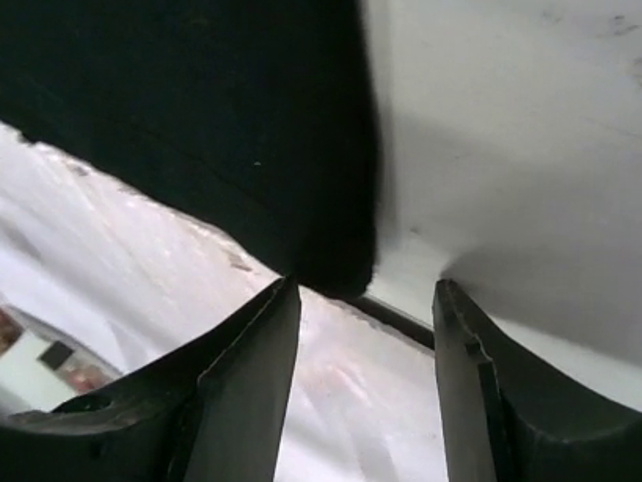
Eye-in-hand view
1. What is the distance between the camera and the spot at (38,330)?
31.5 inches
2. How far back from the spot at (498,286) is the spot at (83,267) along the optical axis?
9.9 inches
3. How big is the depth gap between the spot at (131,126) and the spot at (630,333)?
2.2 inches
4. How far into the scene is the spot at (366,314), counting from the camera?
7.2 inches
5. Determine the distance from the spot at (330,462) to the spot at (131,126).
12.4 inches
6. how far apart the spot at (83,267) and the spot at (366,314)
10.0 inches
